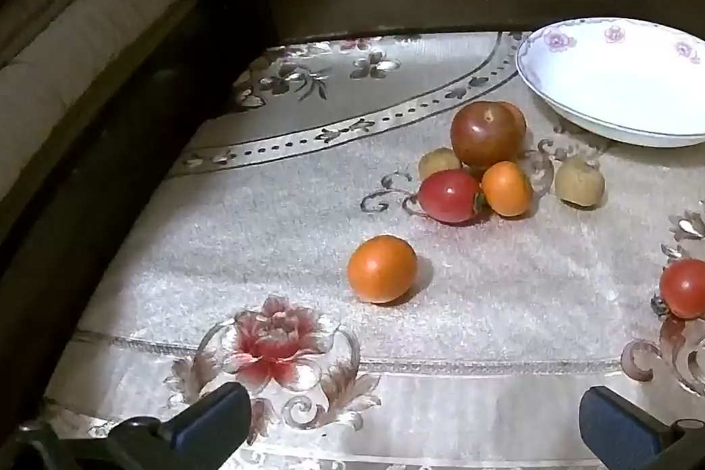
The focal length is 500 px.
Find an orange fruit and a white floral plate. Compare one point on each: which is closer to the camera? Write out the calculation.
Orange fruit: at (382, 268), depth ≈ 22.8 cm
White floral plate: at (637, 82), depth ≈ 34.5 cm
Depths: 22.8 < 34.5
Closer: orange fruit
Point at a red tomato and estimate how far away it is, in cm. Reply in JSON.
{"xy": [689, 283], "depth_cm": 20.6}
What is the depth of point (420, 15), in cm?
41.7
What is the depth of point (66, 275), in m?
0.249
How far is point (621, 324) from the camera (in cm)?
22.3
